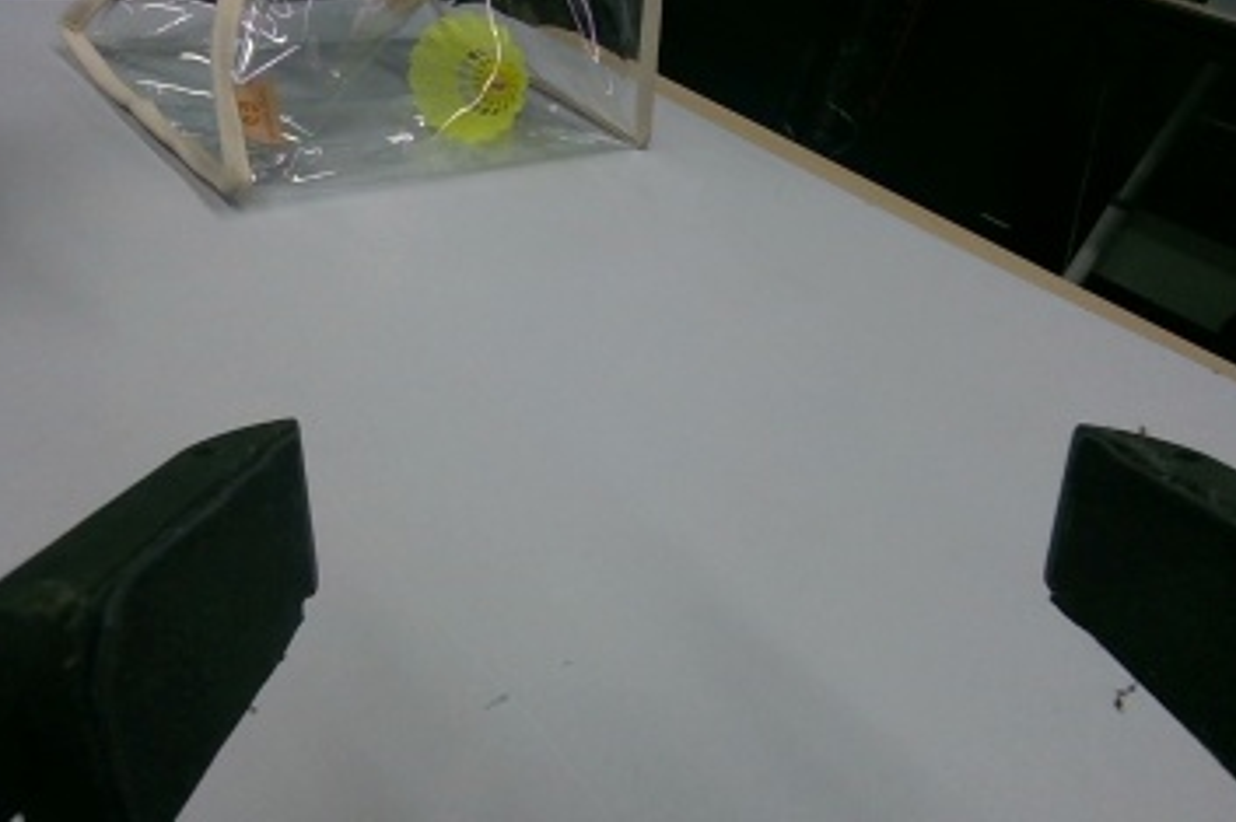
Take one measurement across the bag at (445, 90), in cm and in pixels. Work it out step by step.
True size ≈ 28.5 cm
Edges: (103, 90), (653, 90)
Apparent size = 653 - 103 = 550 px
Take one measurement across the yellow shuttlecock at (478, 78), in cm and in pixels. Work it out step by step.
True size ≈ 6.3 cm
Edges: (411, 78), (526, 78)
Apparent size = 526 - 411 = 115 px
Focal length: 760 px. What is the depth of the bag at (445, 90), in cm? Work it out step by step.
Distance from the camera = focal length × true size / apparent size = 760 × 28.5 / 550 = 39.4 cm
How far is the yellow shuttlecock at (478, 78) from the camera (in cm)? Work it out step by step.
Distance from the camera = focal length × true size / apparent size = 760 × 6.3 / 115 = 41.6 cm
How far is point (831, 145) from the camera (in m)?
1.911
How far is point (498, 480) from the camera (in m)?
0.229
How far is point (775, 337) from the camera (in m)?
0.323
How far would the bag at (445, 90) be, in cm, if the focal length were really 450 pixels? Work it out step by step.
Distance from the camera = focal length × true size / apparent size = 450 × 28.5 / 550 = 23.3 cm
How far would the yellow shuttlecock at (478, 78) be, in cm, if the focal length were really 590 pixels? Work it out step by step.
Distance from the camera = focal length × true size / apparent size = 590 × 6.3 / 115 = 32.3 cm
